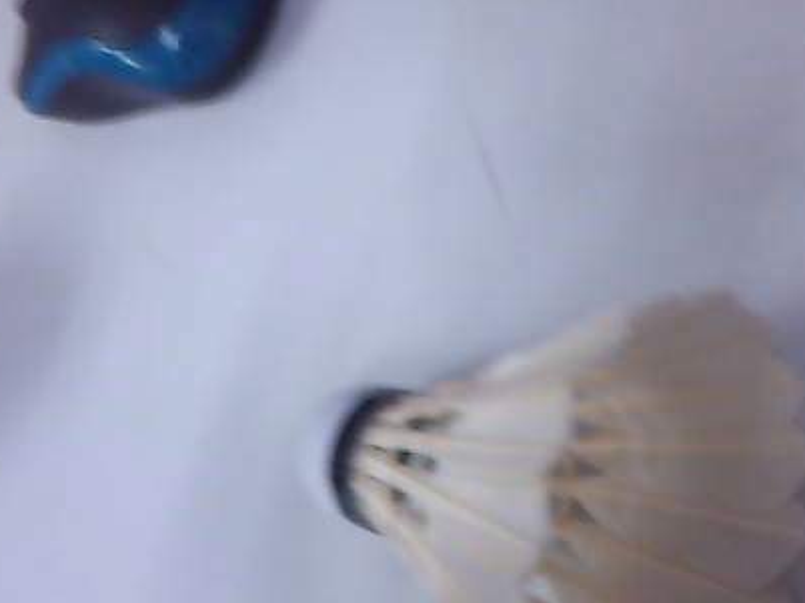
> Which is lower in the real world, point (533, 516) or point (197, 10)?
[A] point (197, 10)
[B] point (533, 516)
[A] point (197, 10)
